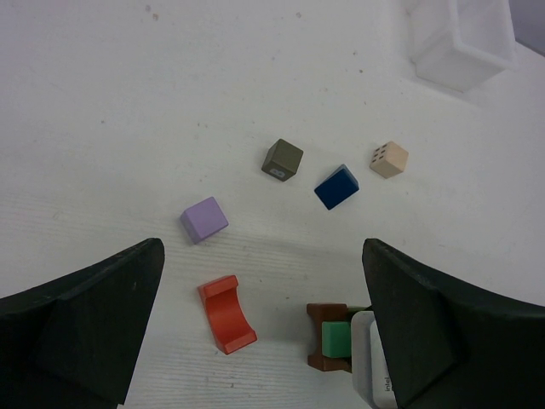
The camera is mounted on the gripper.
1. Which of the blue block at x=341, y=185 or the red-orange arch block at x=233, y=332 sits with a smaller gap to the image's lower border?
the red-orange arch block
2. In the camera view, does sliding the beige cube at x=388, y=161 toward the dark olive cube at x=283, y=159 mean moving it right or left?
left
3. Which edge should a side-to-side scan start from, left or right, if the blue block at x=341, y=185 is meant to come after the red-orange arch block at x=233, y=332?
left
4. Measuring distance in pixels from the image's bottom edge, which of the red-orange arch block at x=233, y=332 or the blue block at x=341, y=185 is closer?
the red-orange arch block
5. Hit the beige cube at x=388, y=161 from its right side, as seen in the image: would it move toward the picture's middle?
yes
